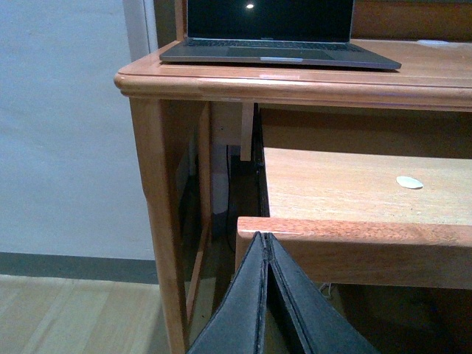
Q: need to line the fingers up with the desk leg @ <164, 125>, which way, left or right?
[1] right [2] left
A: [2]
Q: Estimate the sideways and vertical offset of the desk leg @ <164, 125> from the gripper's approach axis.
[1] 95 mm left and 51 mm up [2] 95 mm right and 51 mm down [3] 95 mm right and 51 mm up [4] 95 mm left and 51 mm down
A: [4]
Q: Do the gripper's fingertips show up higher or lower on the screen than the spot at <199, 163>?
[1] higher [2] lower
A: [2]
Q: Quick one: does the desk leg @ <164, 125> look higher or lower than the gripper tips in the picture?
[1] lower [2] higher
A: [2]
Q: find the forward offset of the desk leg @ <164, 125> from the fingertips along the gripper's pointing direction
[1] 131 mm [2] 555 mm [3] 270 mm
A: [3]
